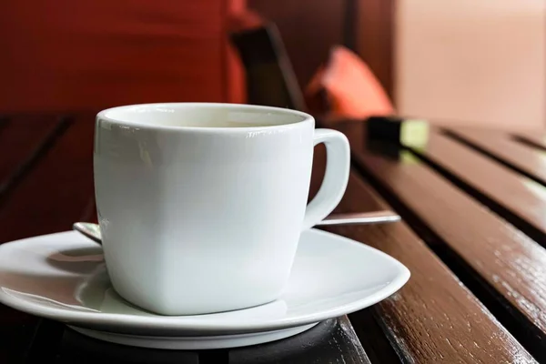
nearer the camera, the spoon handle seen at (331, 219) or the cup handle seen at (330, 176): The cup handle
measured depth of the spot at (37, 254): 43.9 centimetres
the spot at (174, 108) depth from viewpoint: 44.1 centimetres
